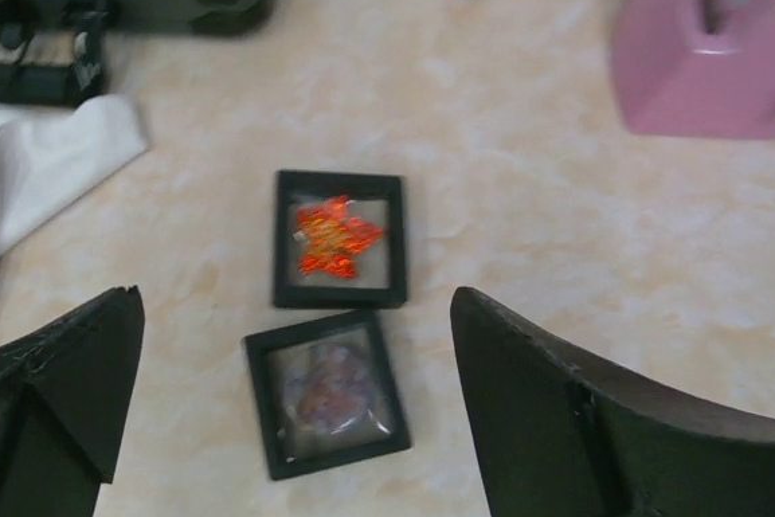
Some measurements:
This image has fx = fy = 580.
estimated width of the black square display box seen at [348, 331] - 6.8 cm
